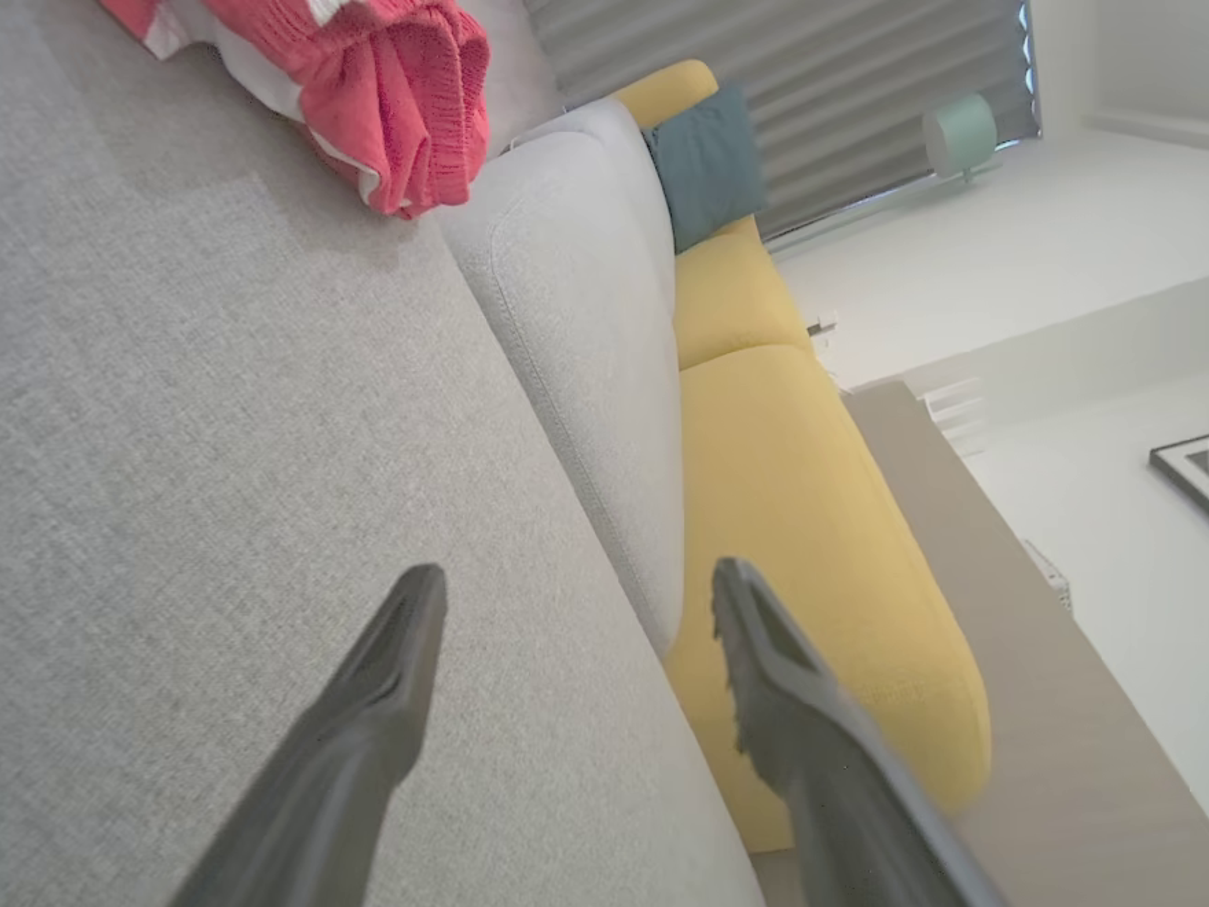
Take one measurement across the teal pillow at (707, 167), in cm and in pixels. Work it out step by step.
Physical size ≈ 44.0 cm
Opposite edges: (691, 107), (723, 226)
Size in pixels = √((723 − 691)² + (226 − 107)²) = 123 px
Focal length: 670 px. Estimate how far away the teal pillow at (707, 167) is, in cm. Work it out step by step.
Depth = focal length × physical size / size in pixels = 670 × 44.0 / 123 = 239.7 cm
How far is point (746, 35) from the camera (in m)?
3.06
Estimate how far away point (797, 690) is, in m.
0.08
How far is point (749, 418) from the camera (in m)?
1.36
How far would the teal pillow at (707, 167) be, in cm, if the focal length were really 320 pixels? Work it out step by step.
Depth = focal length × physical size / size in pixels = 320 × 44.0 / 123 = 114.5 cm
